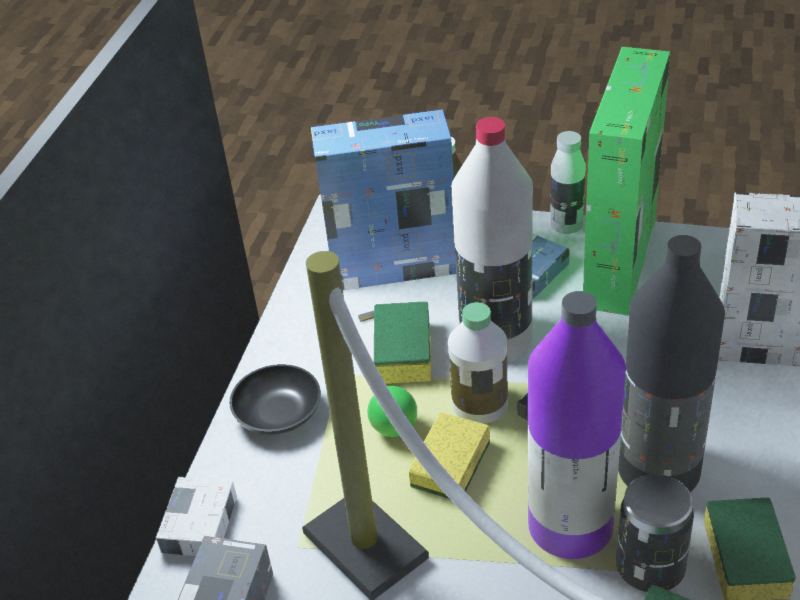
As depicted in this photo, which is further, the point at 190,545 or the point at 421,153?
the point at 421,153

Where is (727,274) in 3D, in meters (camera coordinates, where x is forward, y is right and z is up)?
(1.323, 0.366, 0.028)

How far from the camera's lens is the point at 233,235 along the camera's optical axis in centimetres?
177.1

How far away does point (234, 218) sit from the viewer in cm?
176.8

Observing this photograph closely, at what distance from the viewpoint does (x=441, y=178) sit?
4.706ft

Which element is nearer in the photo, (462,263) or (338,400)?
(338,400)

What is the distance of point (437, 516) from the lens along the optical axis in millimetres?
1251

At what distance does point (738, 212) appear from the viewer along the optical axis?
1274mm

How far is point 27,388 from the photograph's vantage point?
4.076ft

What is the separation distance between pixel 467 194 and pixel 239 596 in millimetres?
474

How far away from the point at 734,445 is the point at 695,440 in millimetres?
124

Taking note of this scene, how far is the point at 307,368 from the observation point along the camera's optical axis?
143.0 centimetres

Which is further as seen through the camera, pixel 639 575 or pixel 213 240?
pixel 213 240

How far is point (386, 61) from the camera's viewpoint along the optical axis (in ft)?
11.097

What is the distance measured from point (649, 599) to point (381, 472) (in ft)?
1.073

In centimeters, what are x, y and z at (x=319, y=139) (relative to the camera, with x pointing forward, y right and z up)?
(141.5, -9.6, 19.2)

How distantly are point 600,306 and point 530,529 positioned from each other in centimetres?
35.1
